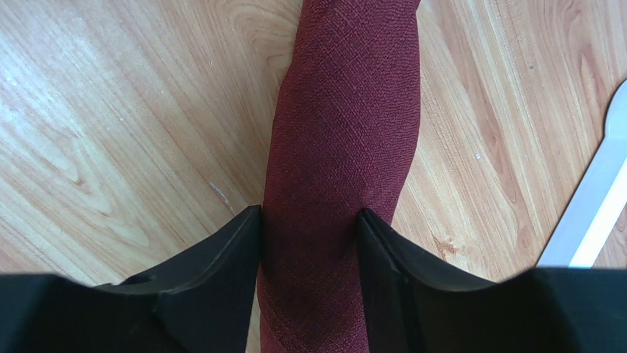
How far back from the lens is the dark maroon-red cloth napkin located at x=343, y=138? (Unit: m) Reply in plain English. It's 0.131 m away.
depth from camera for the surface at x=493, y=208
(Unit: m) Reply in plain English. 0.225 m from the camera.
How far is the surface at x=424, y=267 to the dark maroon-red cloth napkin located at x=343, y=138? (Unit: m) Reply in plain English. Best guess: 0.062 m.
